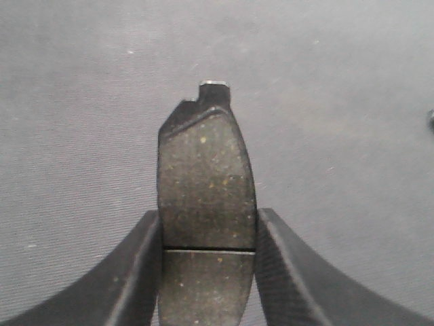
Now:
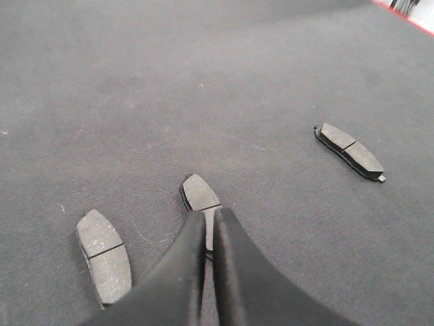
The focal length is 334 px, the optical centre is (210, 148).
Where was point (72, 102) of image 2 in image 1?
[190, 35]
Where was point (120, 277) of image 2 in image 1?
hidden
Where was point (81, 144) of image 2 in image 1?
[195, 77]
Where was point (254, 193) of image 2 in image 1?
[352, 163]
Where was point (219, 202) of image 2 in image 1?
[315, 162]
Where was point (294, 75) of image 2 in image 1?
[419, 50]
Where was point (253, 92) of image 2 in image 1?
[370, 59]
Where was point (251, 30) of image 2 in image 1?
out of view
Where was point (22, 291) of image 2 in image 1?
[135, 193]
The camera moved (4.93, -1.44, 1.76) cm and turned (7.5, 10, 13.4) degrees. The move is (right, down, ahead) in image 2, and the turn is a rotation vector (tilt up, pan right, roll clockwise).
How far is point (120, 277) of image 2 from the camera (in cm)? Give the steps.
Match in image 1: hidden, so can't triangulate
Depth ≈ 29.7 cm
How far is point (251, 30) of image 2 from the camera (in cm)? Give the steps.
Match in image 1: out of view, so can't triangulate
Depth ≈ 68.8 cm
